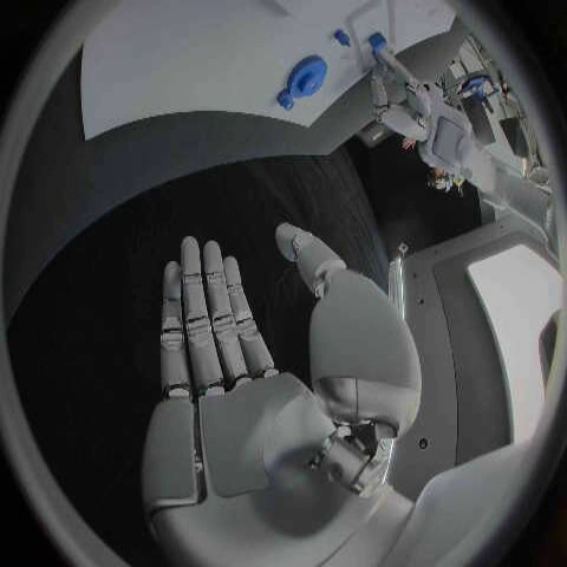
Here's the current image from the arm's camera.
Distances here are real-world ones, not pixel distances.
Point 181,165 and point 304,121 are 258 mm apart.
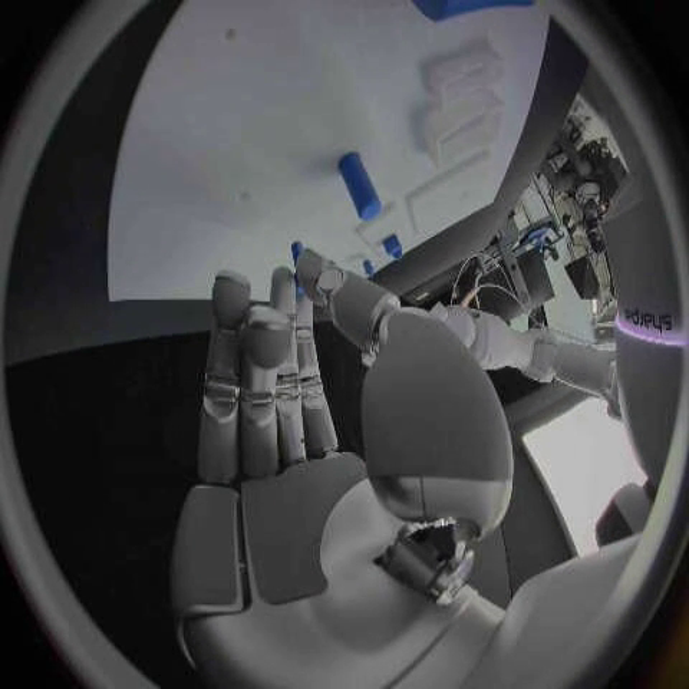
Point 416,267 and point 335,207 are 393 mm apart.
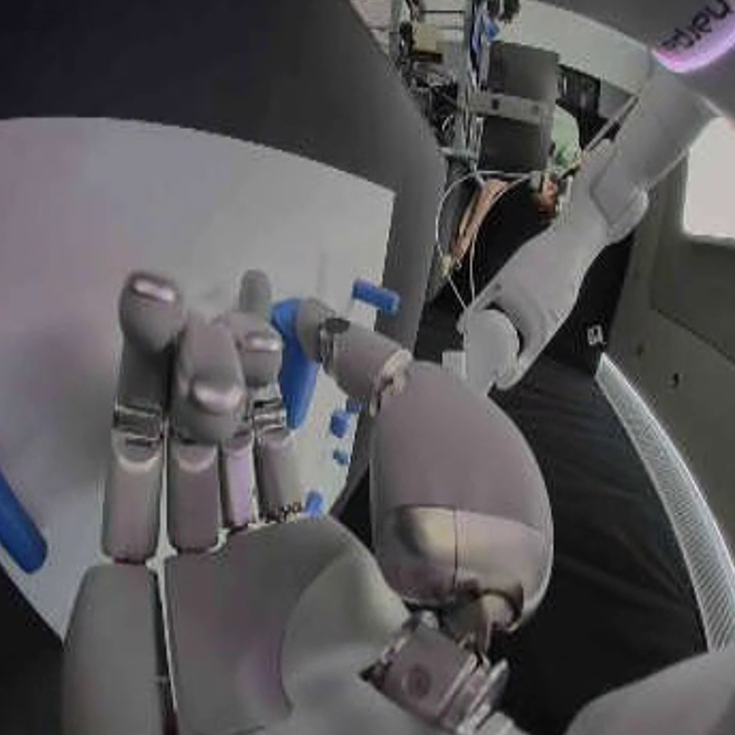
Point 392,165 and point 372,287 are 133 mm apart.
